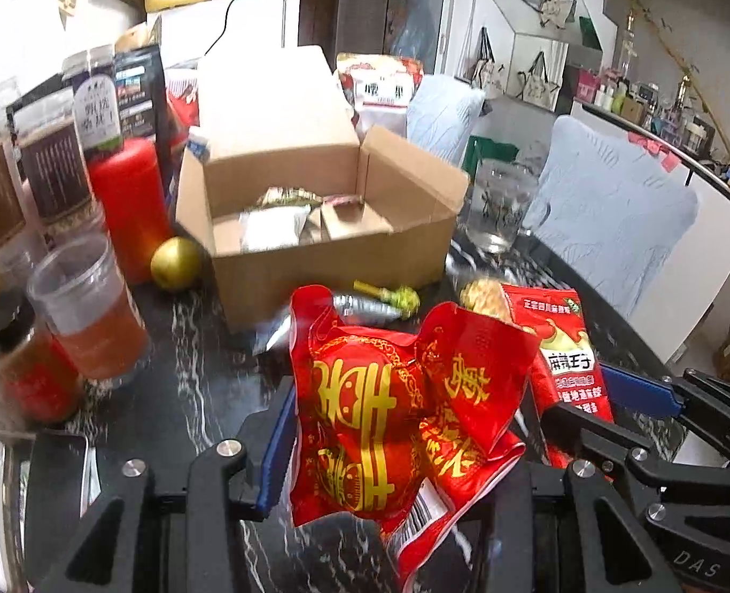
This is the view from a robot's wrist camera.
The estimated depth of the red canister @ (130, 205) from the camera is 10.2 inches.
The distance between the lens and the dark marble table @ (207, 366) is 10.0 inches.
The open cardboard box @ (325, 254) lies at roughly 10.2 inches from the camera.
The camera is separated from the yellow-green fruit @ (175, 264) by 11.3 inches.
